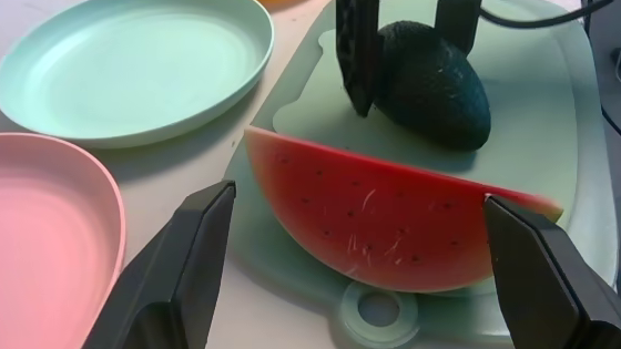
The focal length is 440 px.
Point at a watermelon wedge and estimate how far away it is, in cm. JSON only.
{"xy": [395, 227], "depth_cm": 17.6}
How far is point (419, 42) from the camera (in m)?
0.253
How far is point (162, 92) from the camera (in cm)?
32.1
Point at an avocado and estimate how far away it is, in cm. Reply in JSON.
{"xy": [431, 92], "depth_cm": 24.8}
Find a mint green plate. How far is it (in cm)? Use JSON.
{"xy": [139, 64], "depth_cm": 34.5}
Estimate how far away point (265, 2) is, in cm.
40.0
